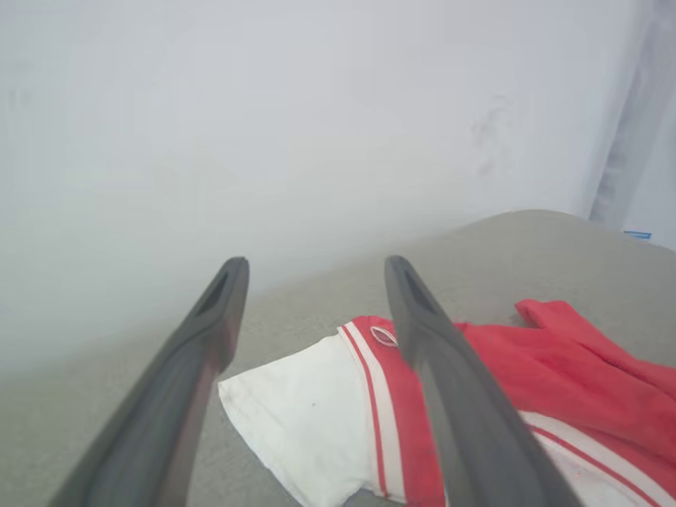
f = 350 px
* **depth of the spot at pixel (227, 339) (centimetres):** 8.3
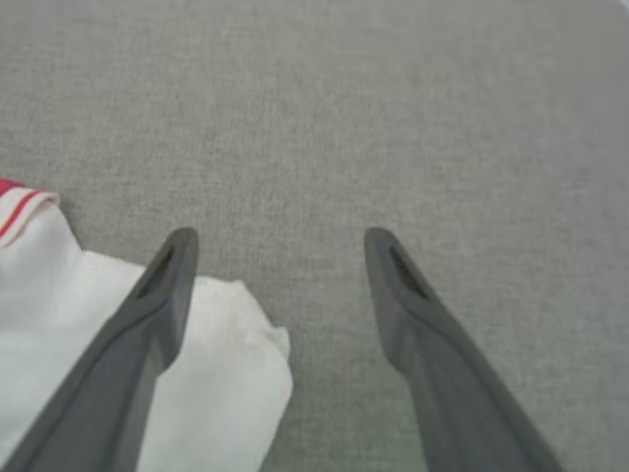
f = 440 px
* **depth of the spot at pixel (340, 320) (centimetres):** 15.7
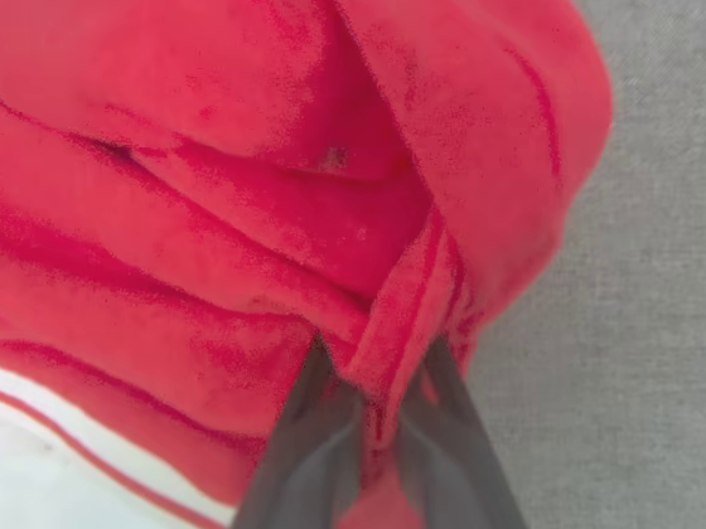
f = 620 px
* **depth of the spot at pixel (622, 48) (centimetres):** 15.9
